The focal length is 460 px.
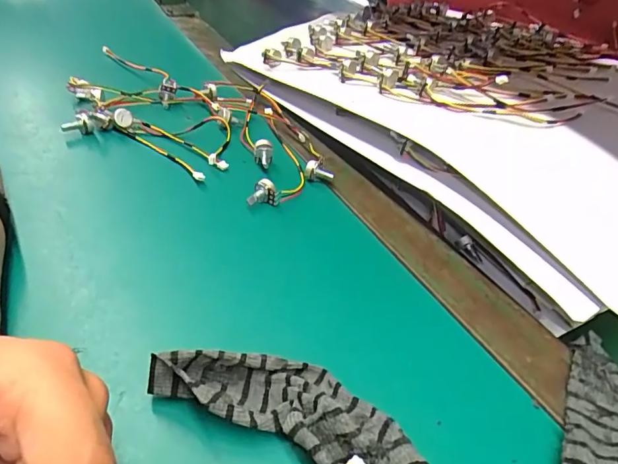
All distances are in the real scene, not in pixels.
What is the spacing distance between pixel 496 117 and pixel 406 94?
0.268 ft

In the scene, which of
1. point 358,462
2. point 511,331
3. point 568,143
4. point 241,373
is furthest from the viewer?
point 568,143

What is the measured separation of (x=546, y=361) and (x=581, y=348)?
2.8 cm

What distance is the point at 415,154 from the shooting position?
14.24 inches

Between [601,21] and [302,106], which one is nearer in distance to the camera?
[302,106]

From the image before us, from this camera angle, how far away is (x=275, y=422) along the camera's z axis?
0.213 m

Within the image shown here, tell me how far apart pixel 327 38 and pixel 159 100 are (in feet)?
0.638

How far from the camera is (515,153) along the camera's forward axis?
0.382 meters

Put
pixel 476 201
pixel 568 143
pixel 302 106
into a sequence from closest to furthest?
pixel 476 201 → pixel 568 143 → pixel 302 106

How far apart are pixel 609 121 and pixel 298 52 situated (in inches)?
11.92

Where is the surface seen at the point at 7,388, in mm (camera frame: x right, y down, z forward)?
(-90, 47, 138)

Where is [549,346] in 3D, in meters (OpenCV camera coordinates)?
(0.148, 0.070, 0.283)

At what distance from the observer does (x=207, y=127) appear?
1.462 ft

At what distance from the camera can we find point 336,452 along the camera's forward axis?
208 mm

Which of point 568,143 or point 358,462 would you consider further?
point 568,143

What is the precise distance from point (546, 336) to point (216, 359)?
205 millimetres

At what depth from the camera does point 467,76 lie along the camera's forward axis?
43.3cm

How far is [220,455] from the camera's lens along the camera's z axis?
0.695ft

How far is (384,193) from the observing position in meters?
0.386

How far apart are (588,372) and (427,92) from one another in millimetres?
247

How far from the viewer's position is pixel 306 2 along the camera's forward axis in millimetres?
909

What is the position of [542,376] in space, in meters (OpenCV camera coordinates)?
(0.134, 0.083, 0.264)
